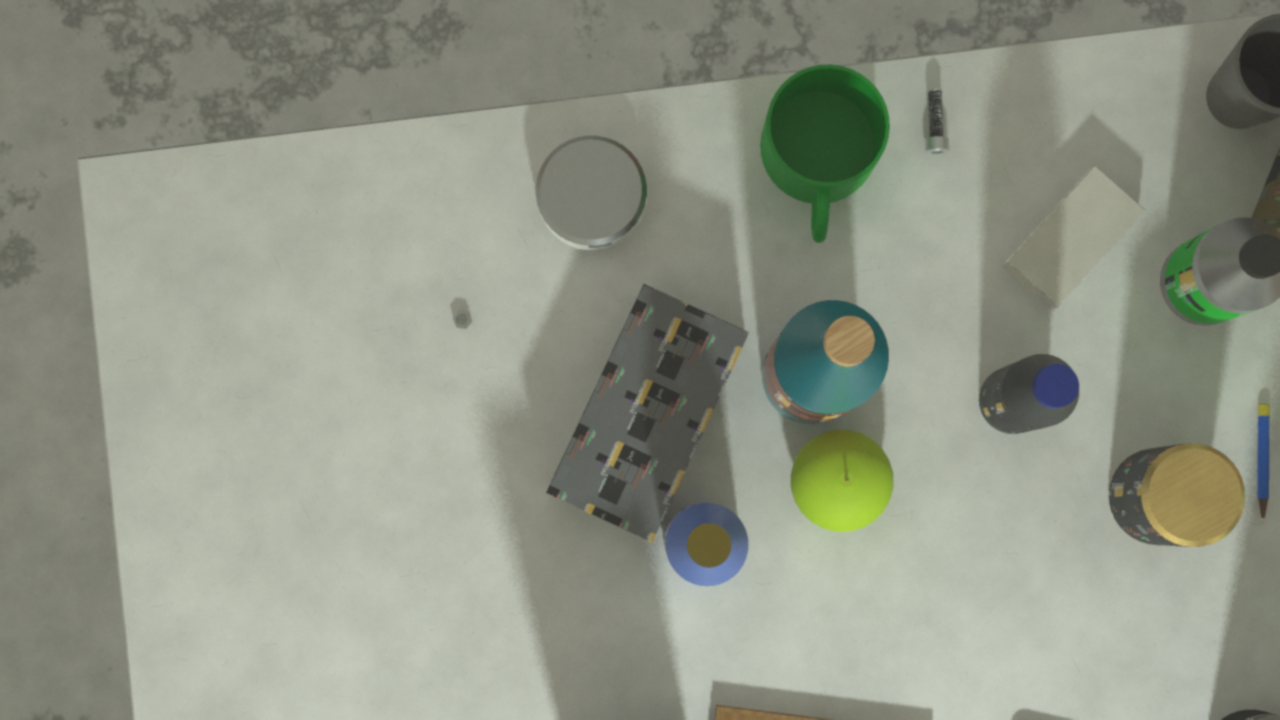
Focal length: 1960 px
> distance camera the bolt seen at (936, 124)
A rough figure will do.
151 cm
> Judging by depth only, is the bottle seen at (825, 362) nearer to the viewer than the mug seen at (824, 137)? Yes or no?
yes
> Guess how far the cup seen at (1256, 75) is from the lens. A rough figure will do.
152 cm
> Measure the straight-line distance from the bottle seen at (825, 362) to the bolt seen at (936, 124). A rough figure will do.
33 cm
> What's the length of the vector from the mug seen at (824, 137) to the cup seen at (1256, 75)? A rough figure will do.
34 cm
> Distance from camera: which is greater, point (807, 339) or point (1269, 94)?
point (1269, 94)
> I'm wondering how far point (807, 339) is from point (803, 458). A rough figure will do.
19 cm
